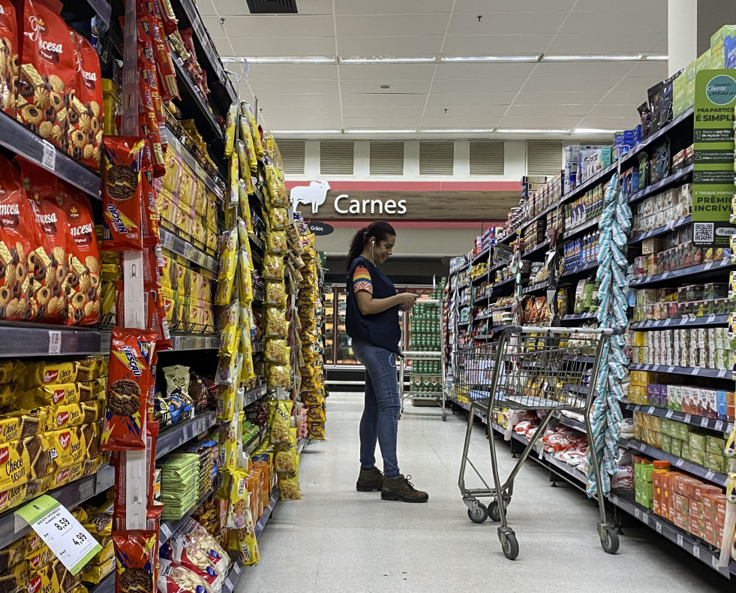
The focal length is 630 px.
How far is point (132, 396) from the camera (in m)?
1.34
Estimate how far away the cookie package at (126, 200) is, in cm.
134.3
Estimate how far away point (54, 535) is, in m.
1.13
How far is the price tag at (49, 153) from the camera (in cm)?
113.0
